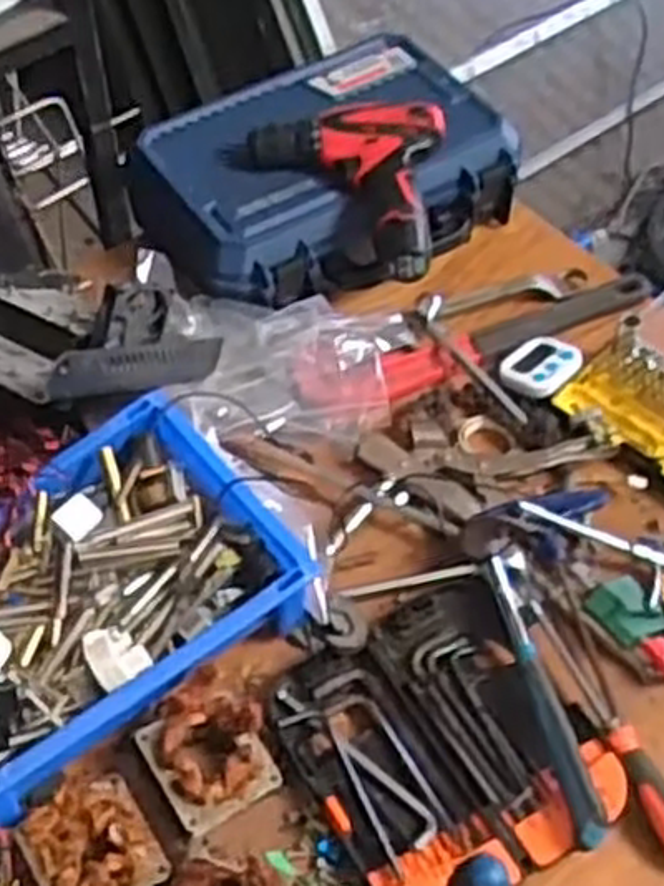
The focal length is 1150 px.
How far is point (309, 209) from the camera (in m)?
1.102
